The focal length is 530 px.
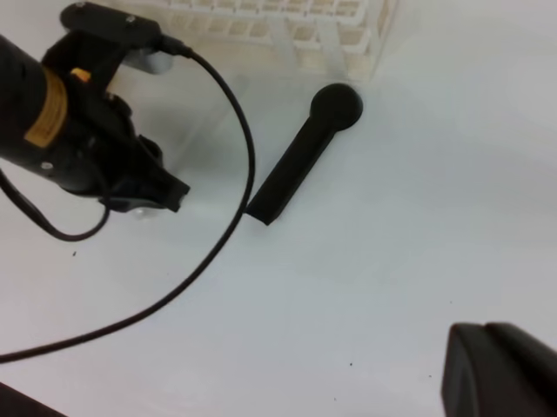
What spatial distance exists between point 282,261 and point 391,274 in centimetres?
8.2

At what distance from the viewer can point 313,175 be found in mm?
429

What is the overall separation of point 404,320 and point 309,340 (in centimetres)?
6.8

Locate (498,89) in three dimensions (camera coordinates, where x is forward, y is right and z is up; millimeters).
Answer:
(424, 182, 107)

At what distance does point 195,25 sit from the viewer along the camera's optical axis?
1.470 feet

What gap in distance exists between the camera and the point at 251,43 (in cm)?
43.9

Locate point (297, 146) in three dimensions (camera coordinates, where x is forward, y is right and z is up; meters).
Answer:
(0.428, 0.023, 0.063)

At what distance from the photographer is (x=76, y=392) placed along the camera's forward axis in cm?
40.4

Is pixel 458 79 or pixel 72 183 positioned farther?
pixel 458 79

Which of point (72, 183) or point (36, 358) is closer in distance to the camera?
point (72, 183)

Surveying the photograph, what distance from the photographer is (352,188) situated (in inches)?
16.47

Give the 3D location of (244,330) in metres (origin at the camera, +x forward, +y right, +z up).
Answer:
(0.394, -0.019, -0.080)

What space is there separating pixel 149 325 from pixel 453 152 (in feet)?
0.89

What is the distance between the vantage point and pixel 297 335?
0.38 meters

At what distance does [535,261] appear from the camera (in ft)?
1.21

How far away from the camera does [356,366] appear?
0.37m

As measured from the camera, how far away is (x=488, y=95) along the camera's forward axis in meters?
0.42

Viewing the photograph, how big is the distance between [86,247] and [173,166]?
10.1cm

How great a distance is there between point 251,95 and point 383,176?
5.56 inches

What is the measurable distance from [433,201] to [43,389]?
0.33 meters
